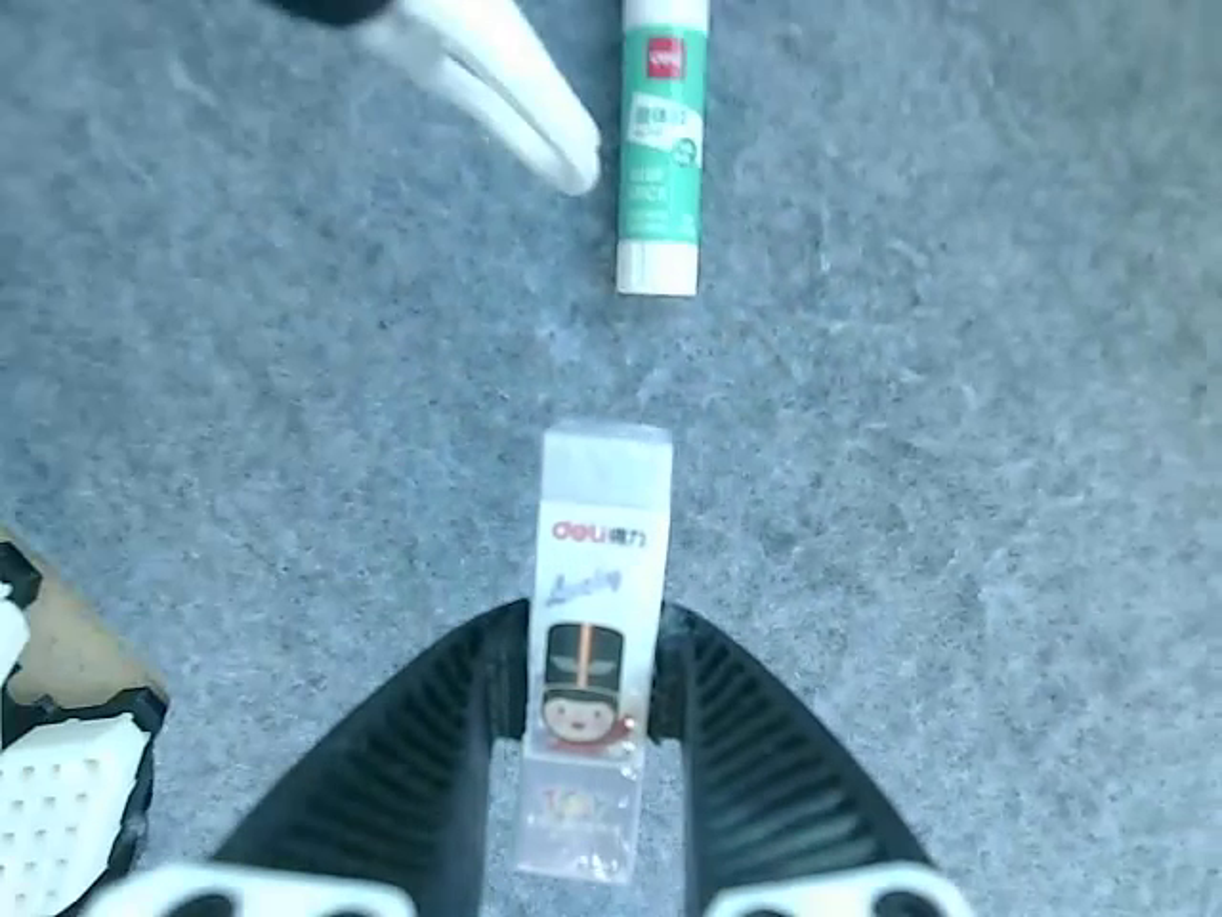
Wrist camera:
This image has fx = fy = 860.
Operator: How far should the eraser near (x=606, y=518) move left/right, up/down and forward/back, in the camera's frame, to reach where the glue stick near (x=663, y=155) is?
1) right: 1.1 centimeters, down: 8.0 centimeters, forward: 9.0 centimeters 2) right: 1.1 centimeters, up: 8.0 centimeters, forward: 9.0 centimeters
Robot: 2
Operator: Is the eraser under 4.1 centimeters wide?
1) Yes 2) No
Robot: 1
